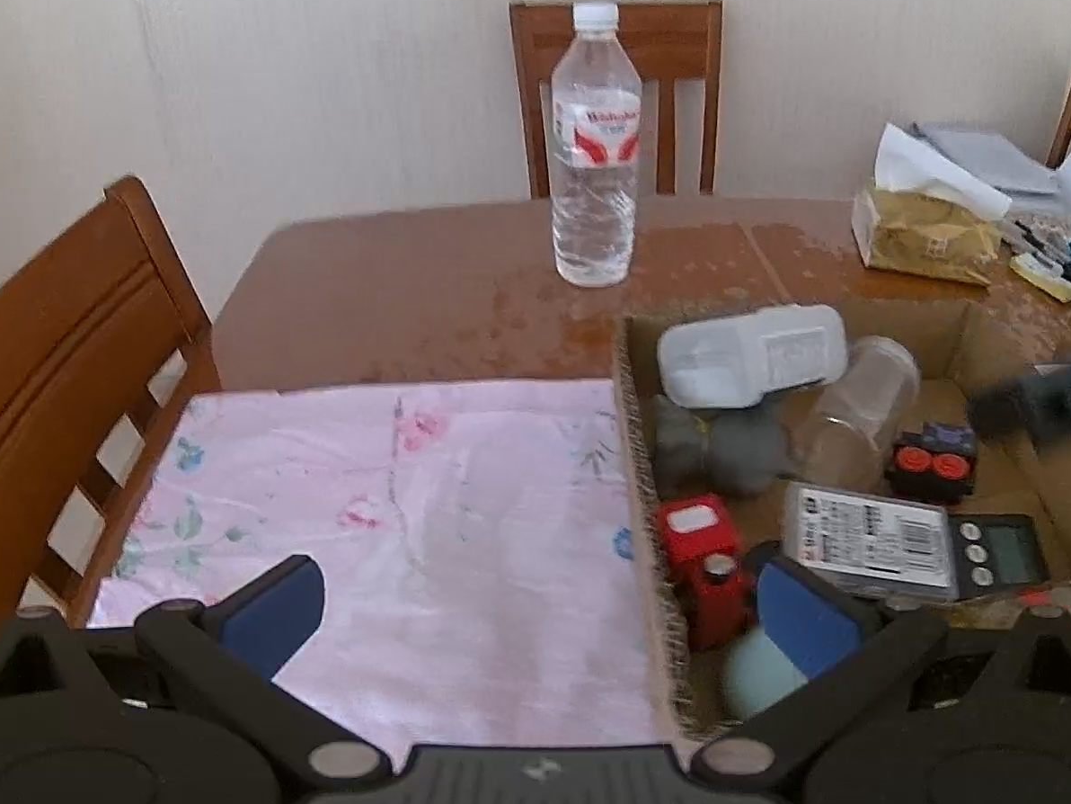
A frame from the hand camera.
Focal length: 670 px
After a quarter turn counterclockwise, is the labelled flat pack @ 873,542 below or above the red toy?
above

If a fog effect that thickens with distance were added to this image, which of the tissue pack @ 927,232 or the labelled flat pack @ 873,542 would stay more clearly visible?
the labelled flat pack

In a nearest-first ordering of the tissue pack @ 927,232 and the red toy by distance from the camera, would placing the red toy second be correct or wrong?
wrong

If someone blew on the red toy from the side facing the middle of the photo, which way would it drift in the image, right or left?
right

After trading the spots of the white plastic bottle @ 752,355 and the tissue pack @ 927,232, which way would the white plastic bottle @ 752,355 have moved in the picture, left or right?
right

